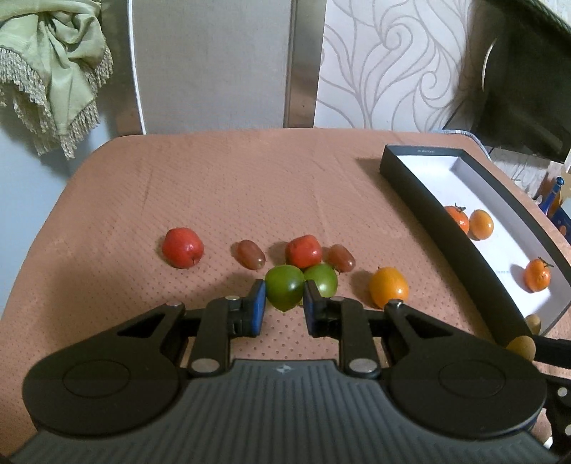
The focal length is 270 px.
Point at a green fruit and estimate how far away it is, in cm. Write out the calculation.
Location: (284, 281)
Opposite edges: (283, 264), (287, 310)
Size in the image = sqrt((287 - 283)^2 + (310 - 264)^2) = 46 px
Real size ≈ 2.6 cm
Depth = focal length * real size / size in the image = 270 * 2.6 / 46 = 15.3 cm
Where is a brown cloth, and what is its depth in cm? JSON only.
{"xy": [92, 271], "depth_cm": 20.0}
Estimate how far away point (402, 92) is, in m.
0.54
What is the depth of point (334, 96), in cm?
52.7
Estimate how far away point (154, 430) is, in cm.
3.7
